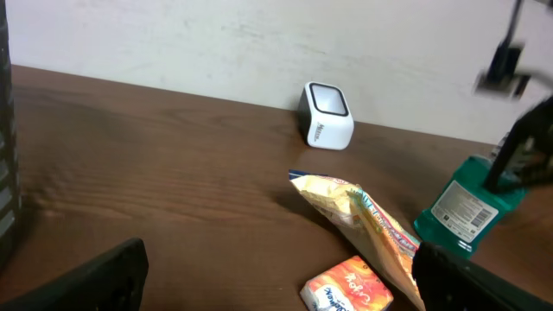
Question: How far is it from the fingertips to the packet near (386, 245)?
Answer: roughly 212 mm

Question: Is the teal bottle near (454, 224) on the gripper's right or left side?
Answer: right

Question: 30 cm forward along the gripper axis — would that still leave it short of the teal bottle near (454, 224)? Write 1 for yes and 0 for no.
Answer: 0

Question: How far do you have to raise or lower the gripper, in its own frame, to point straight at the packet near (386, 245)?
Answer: down 125 mm

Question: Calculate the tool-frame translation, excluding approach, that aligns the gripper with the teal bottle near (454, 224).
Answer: right 218 mm / down 156 mm

